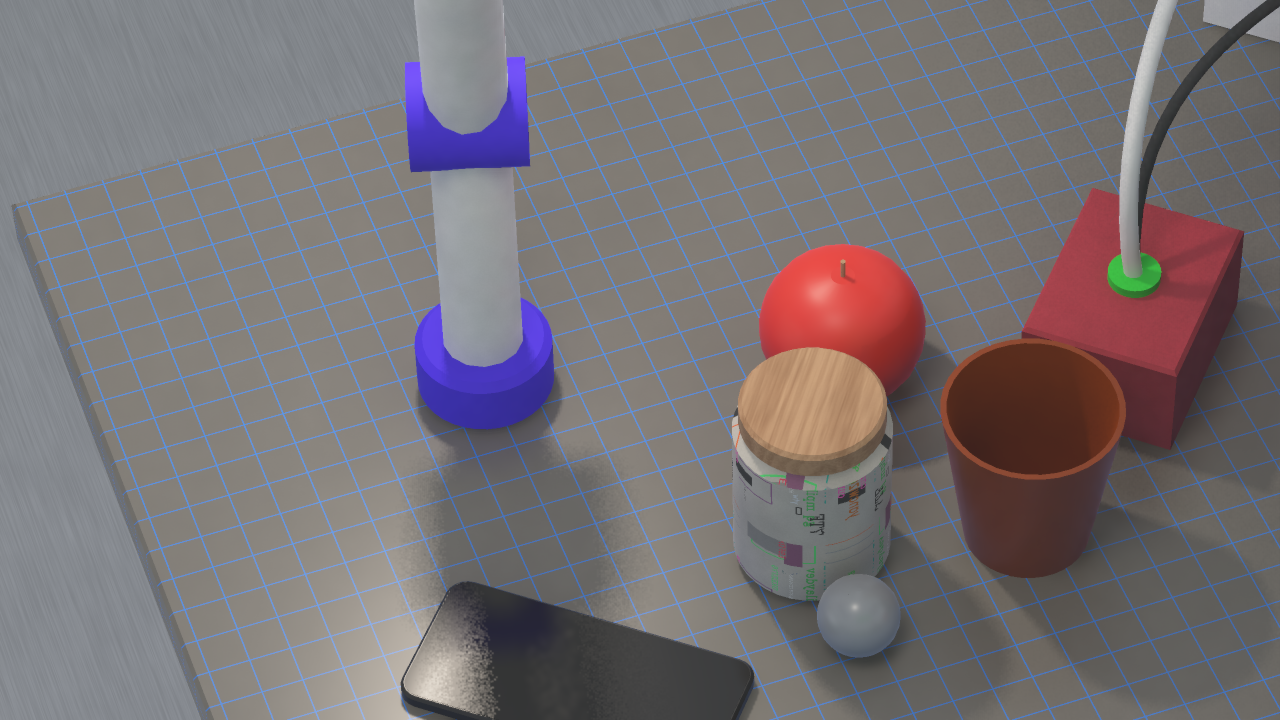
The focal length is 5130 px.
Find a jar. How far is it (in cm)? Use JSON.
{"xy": [811, 472], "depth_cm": 240.3}
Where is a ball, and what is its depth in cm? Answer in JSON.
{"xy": [858, 615], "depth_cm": 242.7}
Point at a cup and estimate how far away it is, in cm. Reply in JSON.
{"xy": [1030, 451], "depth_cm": 250.8}
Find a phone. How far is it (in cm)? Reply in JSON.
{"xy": [562, 666], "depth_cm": 244.6}
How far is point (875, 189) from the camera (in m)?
2.655
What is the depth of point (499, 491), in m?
2.528
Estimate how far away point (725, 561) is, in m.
2.496
